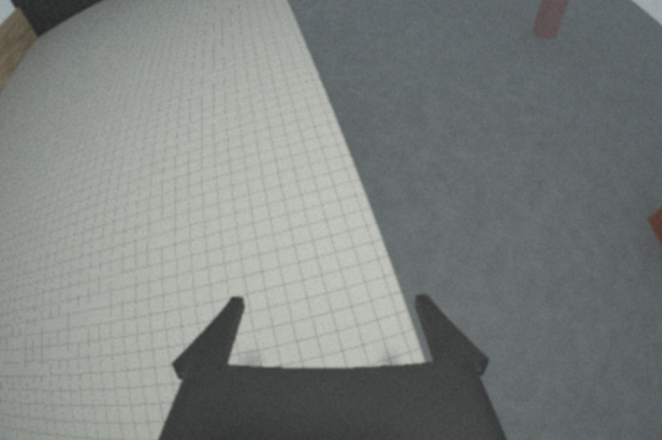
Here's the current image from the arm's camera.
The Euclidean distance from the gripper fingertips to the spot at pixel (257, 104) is 323 mm.
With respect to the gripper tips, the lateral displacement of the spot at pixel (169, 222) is 171 mm to the left.
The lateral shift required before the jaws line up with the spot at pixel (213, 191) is 124 mm to the left.
